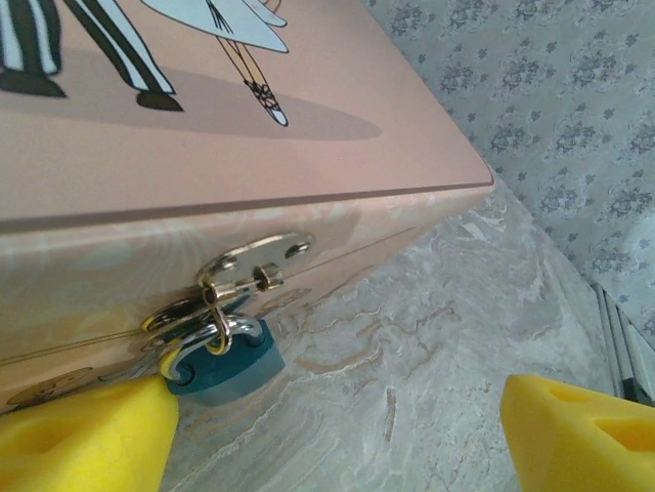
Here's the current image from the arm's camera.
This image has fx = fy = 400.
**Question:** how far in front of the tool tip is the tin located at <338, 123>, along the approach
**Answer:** 1.8 cm.

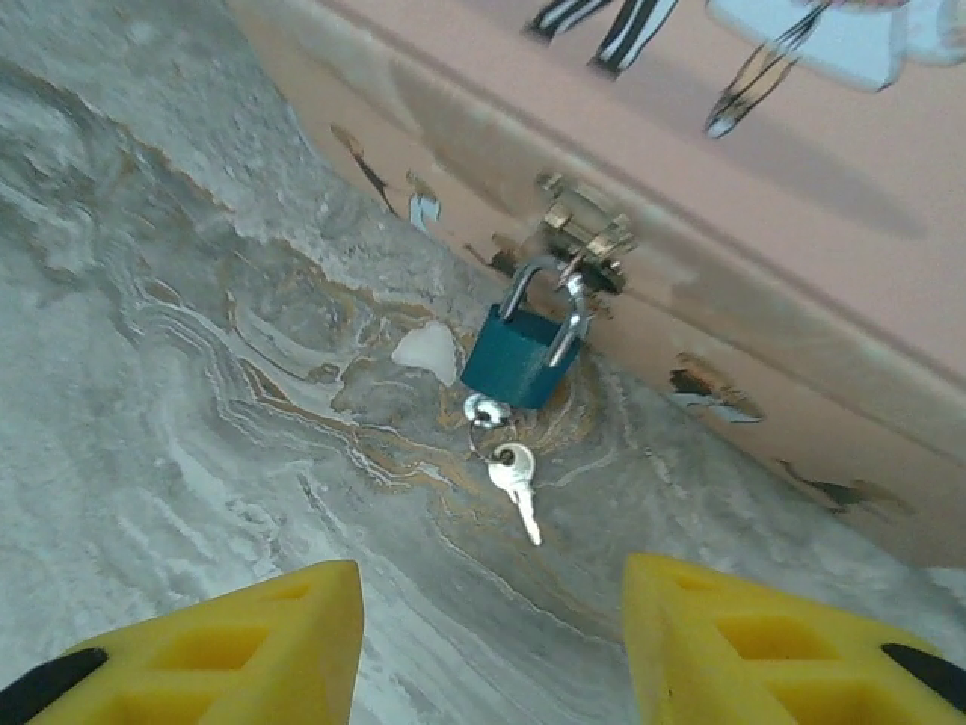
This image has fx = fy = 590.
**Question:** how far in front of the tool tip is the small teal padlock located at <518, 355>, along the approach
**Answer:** 6.6 cm.

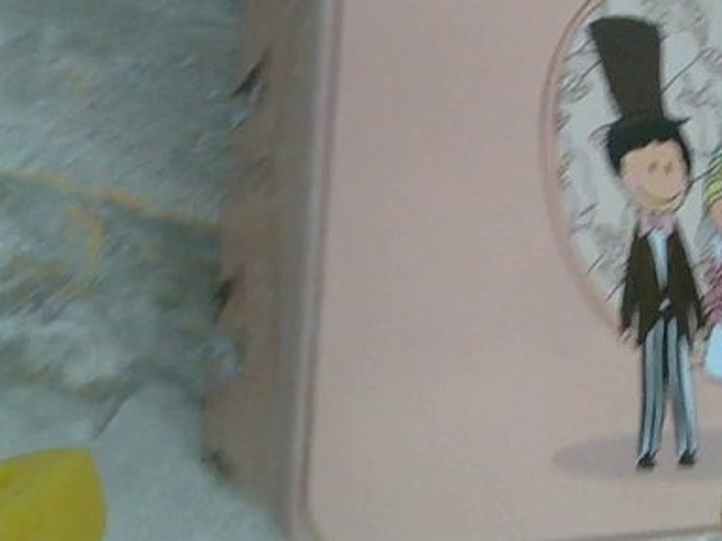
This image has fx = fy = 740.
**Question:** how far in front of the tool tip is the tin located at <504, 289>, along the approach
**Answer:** 8.2 cm.

